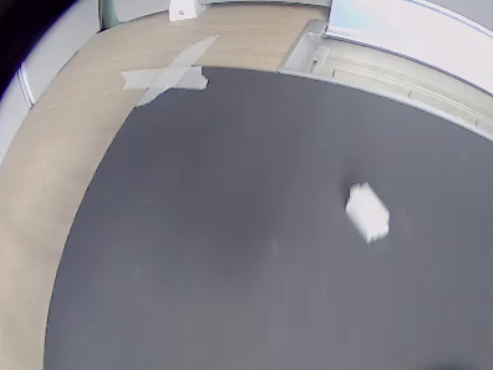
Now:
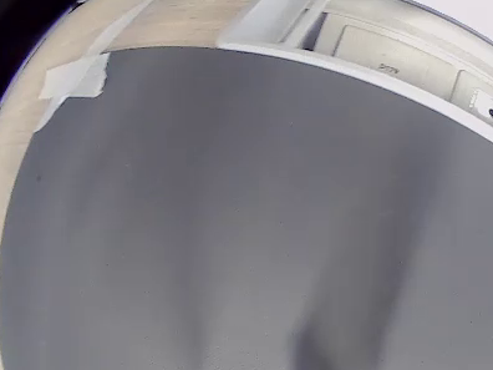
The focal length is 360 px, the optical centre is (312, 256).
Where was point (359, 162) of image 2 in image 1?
[358, 120]
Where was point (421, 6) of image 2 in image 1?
[383, 49]
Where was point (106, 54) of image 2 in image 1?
[197, 67]
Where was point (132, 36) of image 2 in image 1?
[213, 59]
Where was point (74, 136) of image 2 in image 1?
[186, 108]
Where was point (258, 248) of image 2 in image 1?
[318, 151]
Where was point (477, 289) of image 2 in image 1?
[426, 169]
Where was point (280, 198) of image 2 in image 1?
[325, 133]
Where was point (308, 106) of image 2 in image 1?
[332, 99]
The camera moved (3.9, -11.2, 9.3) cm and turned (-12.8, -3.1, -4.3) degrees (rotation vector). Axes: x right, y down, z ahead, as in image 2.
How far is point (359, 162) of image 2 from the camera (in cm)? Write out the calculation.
In image 1: (358, 120)
Lens distortion: too large to triangulate
Depth by eye ≈ 11.1 cm
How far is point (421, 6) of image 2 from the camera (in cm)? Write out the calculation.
In image 1: (383, 49)
Lens distortion: too large to triangulate
Depth by eye ≈ 13.8 cm
